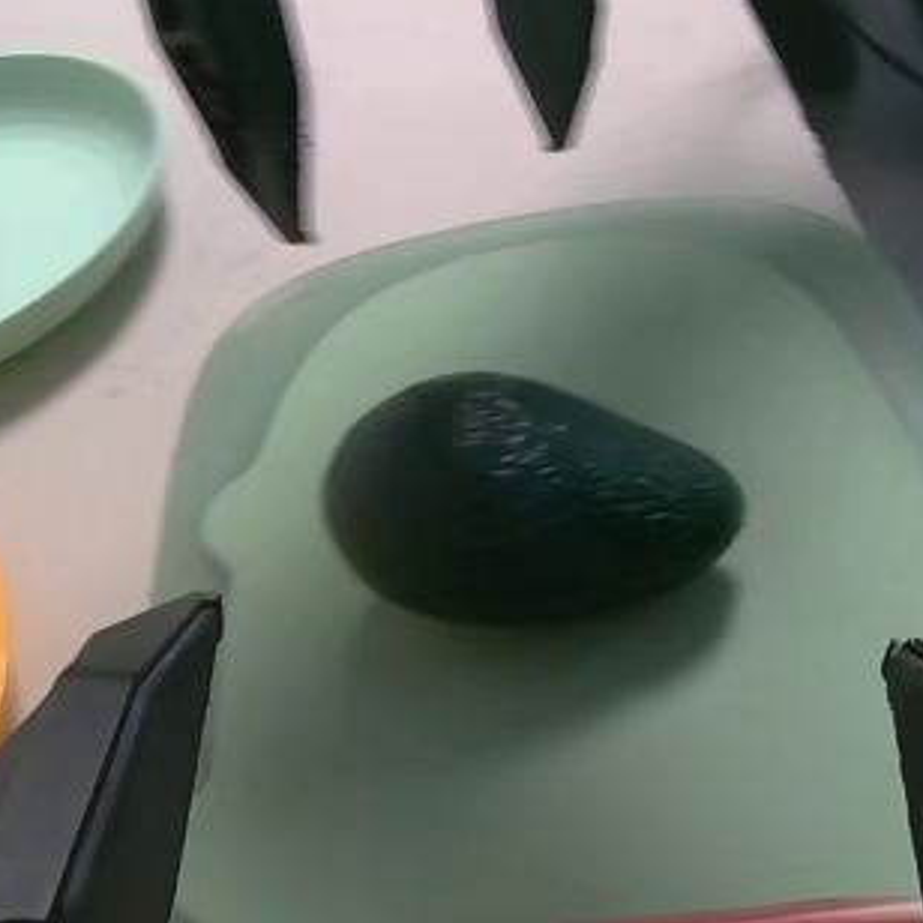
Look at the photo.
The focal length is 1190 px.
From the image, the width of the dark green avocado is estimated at five centimetres.
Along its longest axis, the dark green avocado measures eight centimetres.
